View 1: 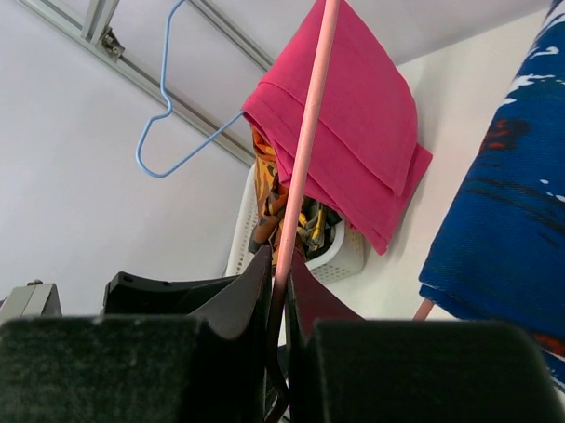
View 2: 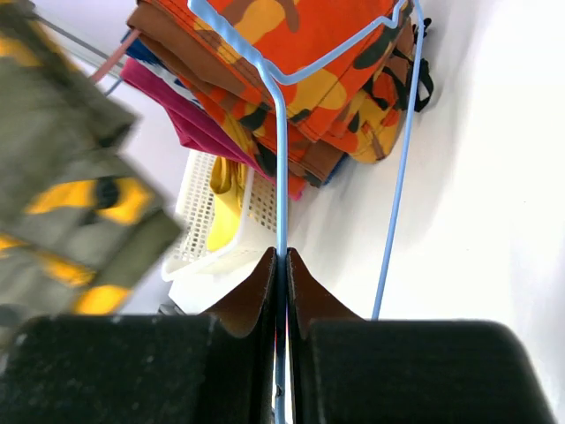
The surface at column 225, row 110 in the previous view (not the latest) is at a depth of ninety centimetres.
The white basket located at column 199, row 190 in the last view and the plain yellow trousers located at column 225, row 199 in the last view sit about thirty-one centimetres from each other.
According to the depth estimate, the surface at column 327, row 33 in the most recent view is thirty-one centimetres from the camera.
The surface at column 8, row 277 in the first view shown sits sixty-six centimetres from the camera.
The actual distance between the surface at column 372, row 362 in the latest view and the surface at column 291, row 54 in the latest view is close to thirty-one centimetres.
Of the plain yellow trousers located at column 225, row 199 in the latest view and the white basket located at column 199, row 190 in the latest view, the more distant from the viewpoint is the white basket.
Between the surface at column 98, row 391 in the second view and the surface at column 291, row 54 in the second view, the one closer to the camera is the surface at column 98, row 391 in the second view.
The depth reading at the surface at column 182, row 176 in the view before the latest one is eighty-five centimetres.
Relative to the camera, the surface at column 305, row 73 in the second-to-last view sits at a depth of forty-three centimetres.
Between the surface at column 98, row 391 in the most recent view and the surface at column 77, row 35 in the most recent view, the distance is seventy-eight centimetres.
